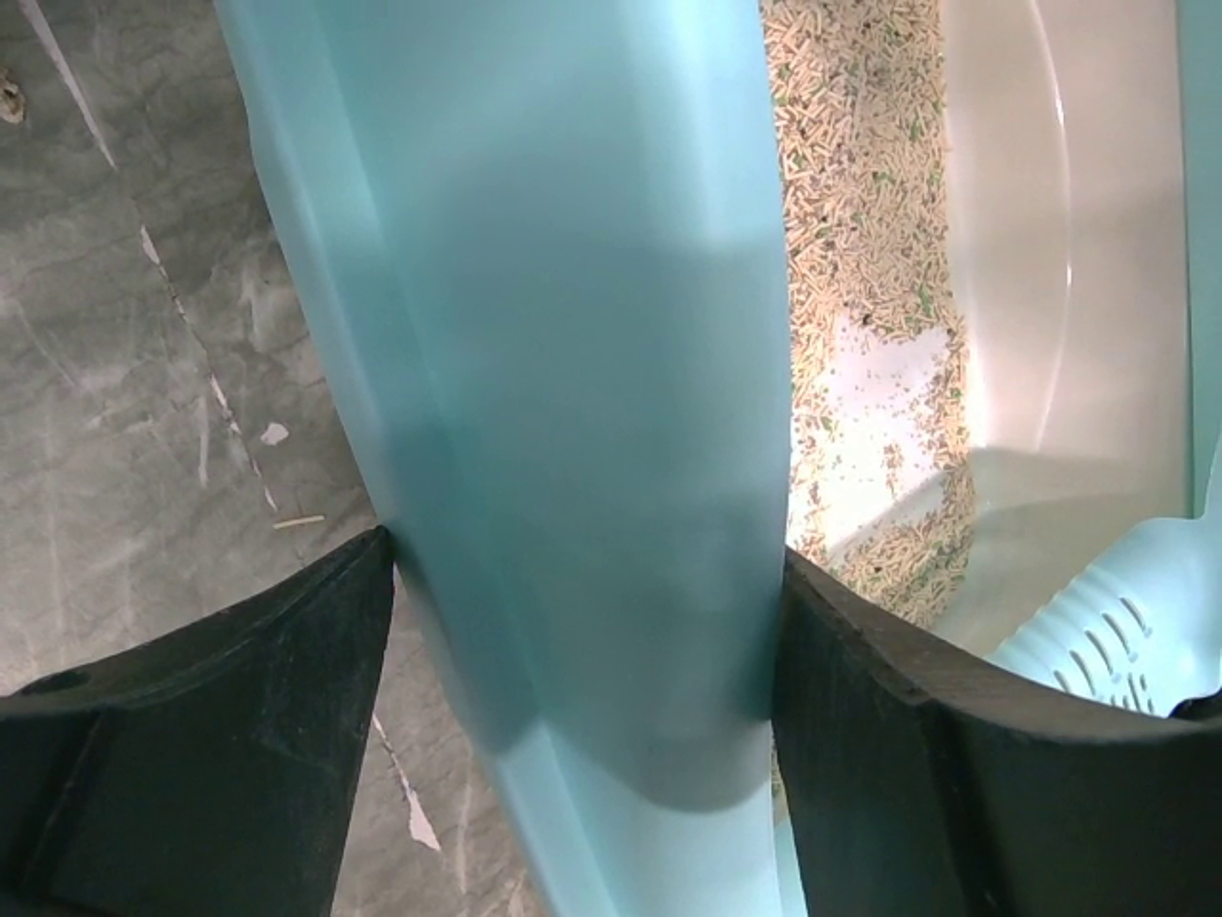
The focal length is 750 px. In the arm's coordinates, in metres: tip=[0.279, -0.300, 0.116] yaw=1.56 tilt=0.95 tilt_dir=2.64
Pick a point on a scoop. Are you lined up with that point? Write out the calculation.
Scoop: pixel (1127, 639)
Where the gripper would land if lowered straight down: (578, 552)
Offset right in the picture ≈ 0.212 m
Offset up in the picture ≈ -0.049 m
Picture right, in the arm's axes = (cos(yaw), sin(yaw)) = (cos(1.56), sin(1.56)) = (0.011, 1.000)
Picture up, in the arm's axes = (-sin(yaw), cos(yaw)) = (-1.000, 0.011)
Move = offset right × picture right + offset up × picture up = 0.212 × (0.011, 1.000) + (-0.049) × (-1.000, 0.011) = (0.051, 0.211) m
New position = tip + move = (0.279, -0.300) + (0.051, 0.211) = (0.330, -0.089) m
Distance to move = √(0.051² + 0.211²) = 0.217 m
Lined up (within 0.02 m)? 0.217 ≥ 0.02, so no
